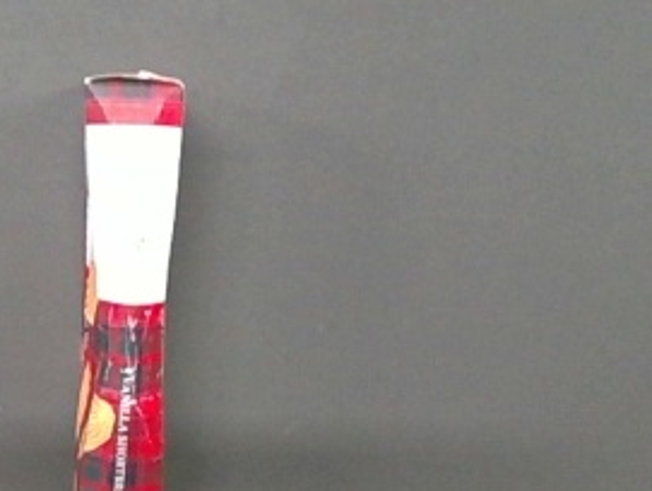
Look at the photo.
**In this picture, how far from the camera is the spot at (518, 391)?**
54.7 cm

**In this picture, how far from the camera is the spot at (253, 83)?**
49.5 cm

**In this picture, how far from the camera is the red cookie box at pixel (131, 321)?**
39.1 cm

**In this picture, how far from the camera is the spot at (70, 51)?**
47.4 cm

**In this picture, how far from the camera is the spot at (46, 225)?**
48.2 cm

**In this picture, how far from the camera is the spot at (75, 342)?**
49.3 cm

